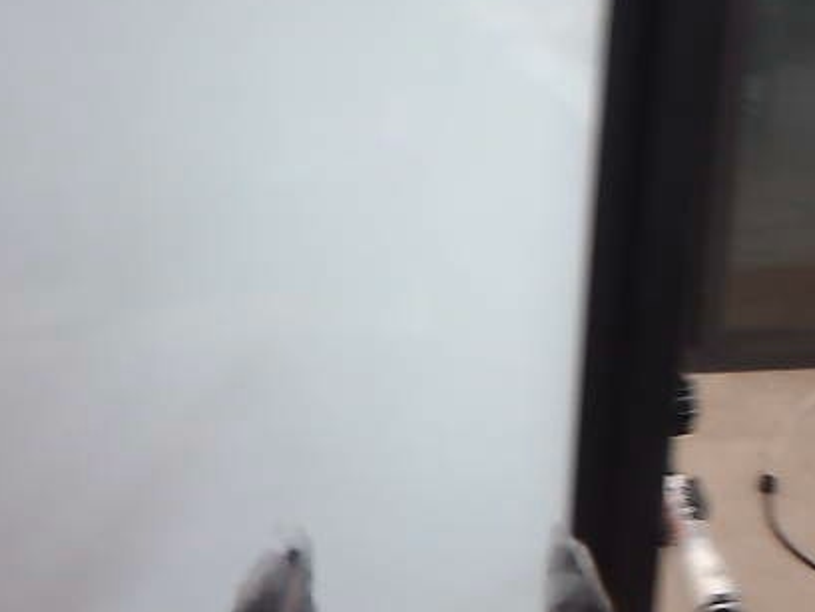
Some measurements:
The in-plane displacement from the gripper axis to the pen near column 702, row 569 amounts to 7.7 centimeters right and 21.4 centimeters down.
